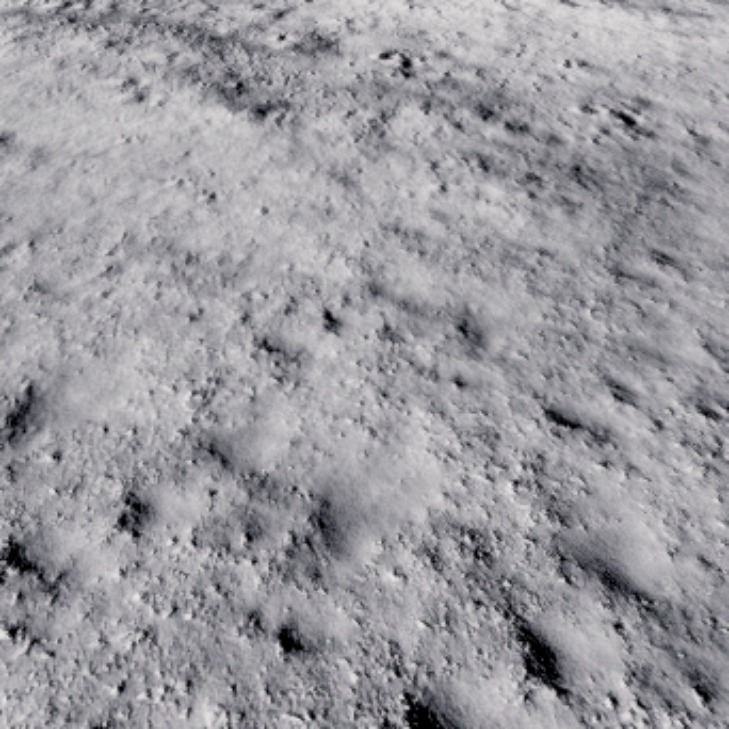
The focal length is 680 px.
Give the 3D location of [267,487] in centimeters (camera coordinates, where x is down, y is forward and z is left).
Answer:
(130, 717, 99)

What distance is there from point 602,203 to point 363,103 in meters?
8.02

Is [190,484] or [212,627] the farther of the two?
[190,484]

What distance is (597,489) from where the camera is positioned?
22.7ft

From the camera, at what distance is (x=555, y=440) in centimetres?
761

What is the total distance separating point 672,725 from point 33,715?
15.5 feet

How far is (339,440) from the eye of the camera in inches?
306

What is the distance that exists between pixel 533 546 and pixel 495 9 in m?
28.2

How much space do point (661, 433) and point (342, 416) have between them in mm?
3742

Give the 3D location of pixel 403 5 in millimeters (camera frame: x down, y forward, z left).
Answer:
(-15306, 30124, -1810)

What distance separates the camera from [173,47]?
942 inches

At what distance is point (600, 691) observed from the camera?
500 cm

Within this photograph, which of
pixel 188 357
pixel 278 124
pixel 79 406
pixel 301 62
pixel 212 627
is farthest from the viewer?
pixel 301 62

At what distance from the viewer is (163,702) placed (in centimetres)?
511

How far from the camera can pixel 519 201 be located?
13372mm

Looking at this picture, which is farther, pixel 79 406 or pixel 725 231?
pixel 725 231

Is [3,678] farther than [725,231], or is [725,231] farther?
[725,231]

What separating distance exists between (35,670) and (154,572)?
1180 mm

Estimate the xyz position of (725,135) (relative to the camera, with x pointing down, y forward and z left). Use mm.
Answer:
(-5514, 16285, -8783)

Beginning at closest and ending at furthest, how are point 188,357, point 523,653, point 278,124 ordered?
1. point 523,653
2. point 188,357
3. point 278,124

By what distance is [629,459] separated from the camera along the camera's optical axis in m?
7.30

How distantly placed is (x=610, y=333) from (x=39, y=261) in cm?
935

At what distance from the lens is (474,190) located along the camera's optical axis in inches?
546
